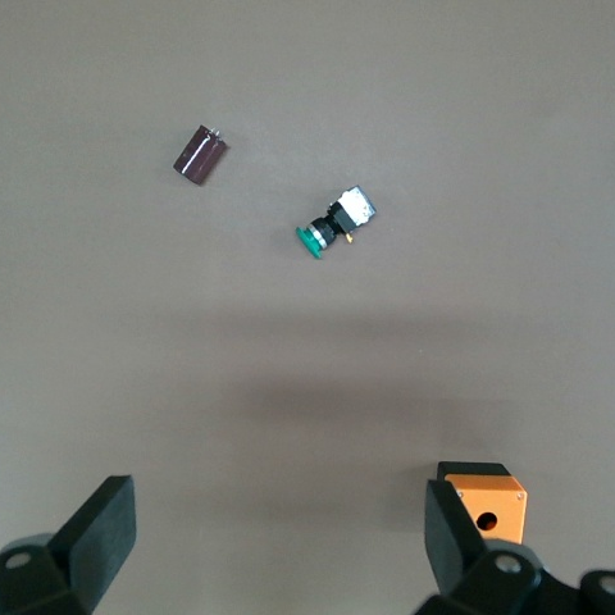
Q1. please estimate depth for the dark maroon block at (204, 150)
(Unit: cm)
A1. The camera is separated from the dark maroon block at (204, 150) by 48.7cm.

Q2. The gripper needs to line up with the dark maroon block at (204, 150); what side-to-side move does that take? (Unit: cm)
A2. The lateral shift required before the jaws line up with the dark maroon block at (204, 150) is 9.7cm left.

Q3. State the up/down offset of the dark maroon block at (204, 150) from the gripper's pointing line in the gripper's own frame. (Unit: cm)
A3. Looking through the wrist camera, the vertical separation between the gripper's forward line and the dark maroon block at (204, 150) is 17.7cm up.

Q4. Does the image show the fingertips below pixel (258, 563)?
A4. No.

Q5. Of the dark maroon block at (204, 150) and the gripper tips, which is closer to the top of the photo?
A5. The dark maroon block at (204, 150) is nearer the top of the photo than the gripper tips.

